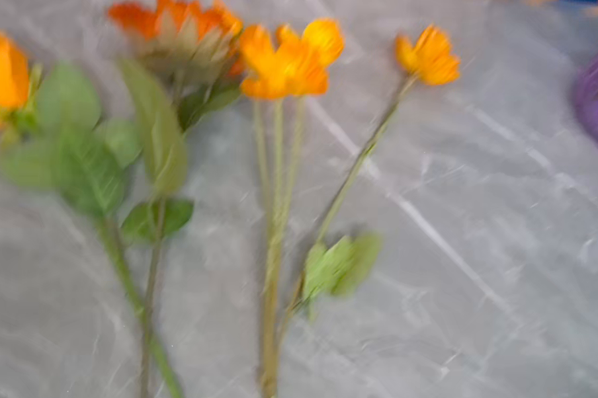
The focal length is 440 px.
In reality, the tall orange flower at (429, 60) is 42 mm wide.
